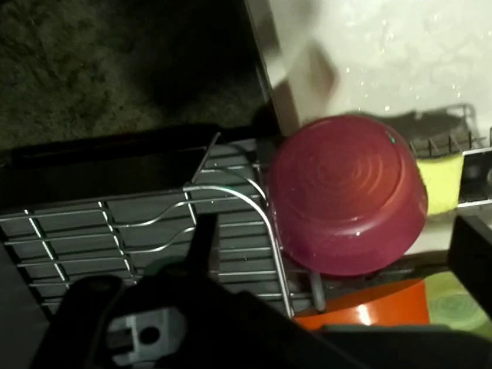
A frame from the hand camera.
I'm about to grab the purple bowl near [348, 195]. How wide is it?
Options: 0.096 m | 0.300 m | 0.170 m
0.096 m
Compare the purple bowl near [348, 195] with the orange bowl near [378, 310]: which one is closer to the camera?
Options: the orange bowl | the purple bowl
the purple bowl
